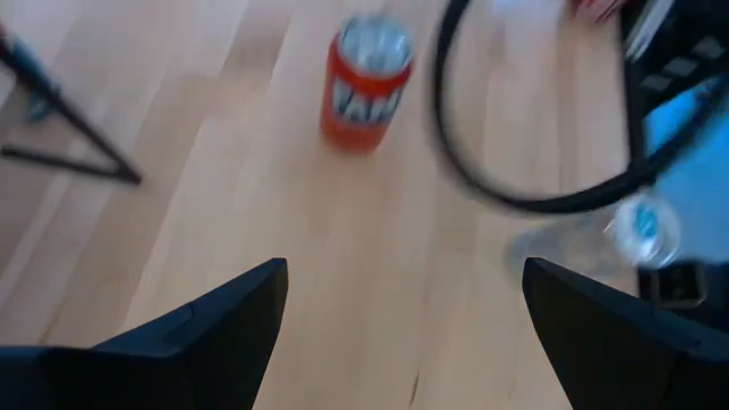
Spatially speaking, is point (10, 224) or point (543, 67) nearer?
point (10, 224)

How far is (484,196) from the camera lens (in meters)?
0.381

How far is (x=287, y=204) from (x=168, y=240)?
10.3 centimetres

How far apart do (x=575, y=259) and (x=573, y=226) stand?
36 mm

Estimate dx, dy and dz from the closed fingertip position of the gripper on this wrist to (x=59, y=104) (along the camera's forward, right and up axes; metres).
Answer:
(0.094, -0.182, 0.077)

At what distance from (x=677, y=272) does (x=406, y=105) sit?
1.040 ft

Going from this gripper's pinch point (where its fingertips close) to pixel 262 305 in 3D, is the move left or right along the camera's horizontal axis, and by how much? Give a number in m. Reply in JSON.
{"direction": "left", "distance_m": 0.035}

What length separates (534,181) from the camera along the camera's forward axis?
40.0 cm

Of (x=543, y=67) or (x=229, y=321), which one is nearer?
(x=229, y=321)

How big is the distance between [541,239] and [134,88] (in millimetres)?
425

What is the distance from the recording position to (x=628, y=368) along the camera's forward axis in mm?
68

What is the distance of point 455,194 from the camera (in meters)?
0.375

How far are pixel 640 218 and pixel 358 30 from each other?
0.769 ft

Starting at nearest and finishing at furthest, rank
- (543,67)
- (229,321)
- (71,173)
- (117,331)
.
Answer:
(229,321) → (117,331) → (71,173) → (543,67)

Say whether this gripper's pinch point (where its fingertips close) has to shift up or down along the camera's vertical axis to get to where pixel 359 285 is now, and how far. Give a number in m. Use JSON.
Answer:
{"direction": "down", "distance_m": 0.049}

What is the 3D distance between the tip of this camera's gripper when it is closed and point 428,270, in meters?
0.242

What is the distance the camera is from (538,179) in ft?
1.319

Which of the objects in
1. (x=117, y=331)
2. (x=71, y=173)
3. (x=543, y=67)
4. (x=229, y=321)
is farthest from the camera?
(x=543, y=67)

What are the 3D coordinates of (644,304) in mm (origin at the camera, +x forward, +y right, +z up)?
(74, 56, -19)

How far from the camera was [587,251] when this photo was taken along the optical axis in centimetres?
38.5

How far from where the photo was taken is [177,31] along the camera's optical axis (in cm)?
37.1

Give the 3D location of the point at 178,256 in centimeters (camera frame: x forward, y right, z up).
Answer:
(30.4, -15.7, -4.0)

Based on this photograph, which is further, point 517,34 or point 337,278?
point 517,34

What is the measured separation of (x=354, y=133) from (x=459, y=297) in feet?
0.585

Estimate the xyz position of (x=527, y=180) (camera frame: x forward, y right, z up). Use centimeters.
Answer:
(39.9, 17.4, 3.1)

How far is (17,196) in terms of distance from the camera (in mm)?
295

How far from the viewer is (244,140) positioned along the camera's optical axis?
348 mm
